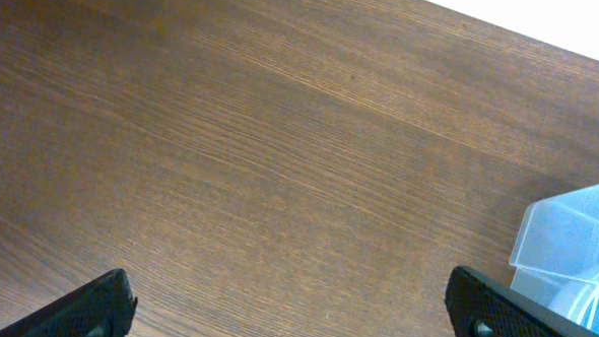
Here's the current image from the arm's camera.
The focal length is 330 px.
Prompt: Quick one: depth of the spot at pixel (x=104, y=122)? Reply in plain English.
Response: The camera is 31.8 cm from the spot at pixel (x=104, y=122).

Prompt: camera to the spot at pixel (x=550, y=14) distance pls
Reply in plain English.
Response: Maybe 34.1 cm.

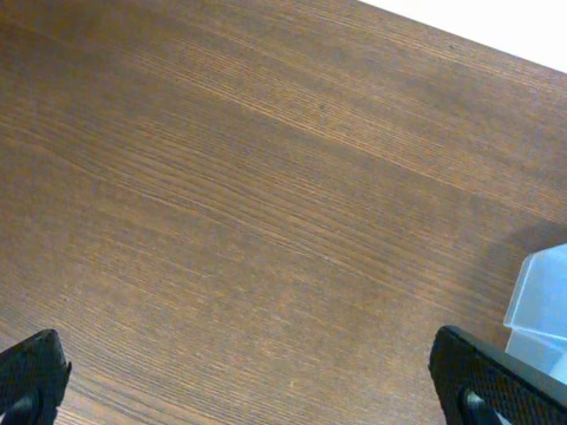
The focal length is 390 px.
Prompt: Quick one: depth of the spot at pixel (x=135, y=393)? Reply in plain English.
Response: The camera is 27.9 cm from the spot at pixel (x=135, y=393).

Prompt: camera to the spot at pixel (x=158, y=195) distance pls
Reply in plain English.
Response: Maybe 31.1 cm.

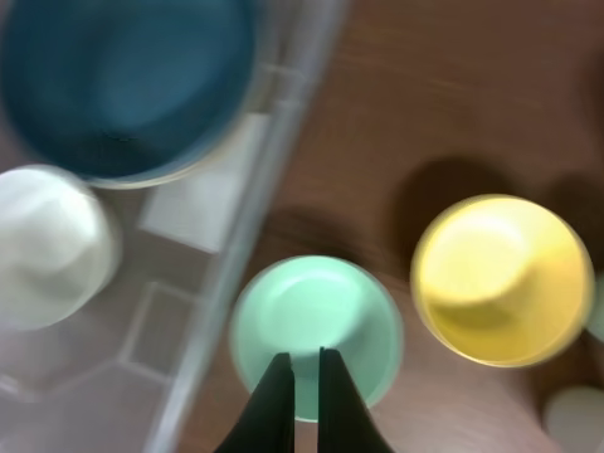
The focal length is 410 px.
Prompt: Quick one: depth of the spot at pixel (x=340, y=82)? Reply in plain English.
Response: The camera is 34.9 cm from the spot at pixel (x=340, y=82).

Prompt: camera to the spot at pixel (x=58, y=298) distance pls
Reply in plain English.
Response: Maybe 33.5 cm.

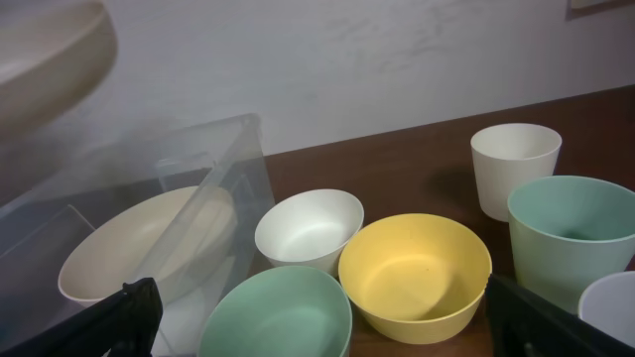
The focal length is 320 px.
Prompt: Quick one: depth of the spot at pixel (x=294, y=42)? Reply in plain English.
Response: The camera is 54.3 cm from the spot at pixel (x=294, y=42).

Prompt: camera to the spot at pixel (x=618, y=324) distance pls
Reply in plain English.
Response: Maybe 18.3 cm.

